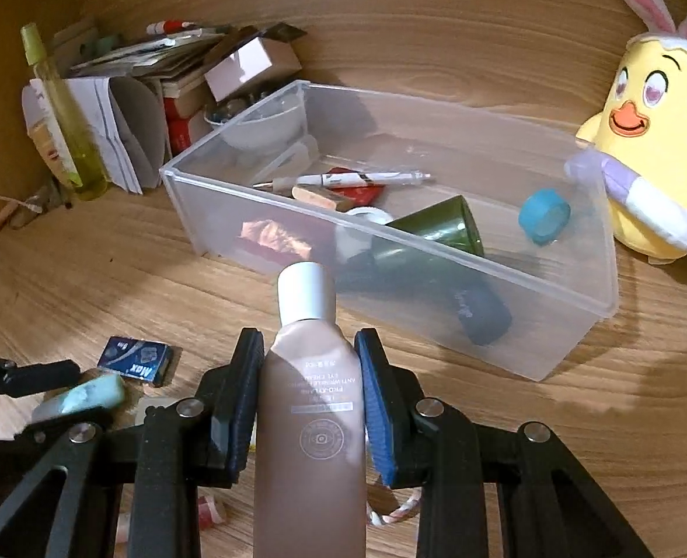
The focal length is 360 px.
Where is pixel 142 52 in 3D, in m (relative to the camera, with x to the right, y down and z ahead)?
(-0.190, -0.218, 0.257)

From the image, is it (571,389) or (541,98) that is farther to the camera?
(541,98)

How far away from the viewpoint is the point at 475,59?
281 millimetres

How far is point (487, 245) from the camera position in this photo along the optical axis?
0.812 feet

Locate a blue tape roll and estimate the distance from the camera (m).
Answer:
(544,216), 0.219 m

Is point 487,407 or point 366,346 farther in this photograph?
point 487,407

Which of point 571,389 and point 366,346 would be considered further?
point 571,389

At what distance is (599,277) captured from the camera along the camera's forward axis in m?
0.140

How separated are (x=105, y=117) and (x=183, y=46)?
0.326 ft

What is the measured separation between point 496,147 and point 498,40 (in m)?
0.121

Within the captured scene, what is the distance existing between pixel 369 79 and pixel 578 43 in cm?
22.2

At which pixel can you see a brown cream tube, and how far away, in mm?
(311, 447), 91 mm

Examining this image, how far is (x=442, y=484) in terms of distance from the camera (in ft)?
0.191

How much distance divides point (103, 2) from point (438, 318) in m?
0.561

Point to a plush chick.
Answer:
(662,138)

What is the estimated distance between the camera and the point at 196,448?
0.069m

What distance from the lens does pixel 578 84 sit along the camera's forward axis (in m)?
0.256

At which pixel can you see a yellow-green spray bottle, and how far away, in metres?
(64, 115), 0.258 metres

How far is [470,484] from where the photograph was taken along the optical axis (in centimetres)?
5.8

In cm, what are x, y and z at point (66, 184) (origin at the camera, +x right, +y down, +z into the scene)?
(-33.6, -11.1, 33.4)

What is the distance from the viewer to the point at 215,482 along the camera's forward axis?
0.066 metres
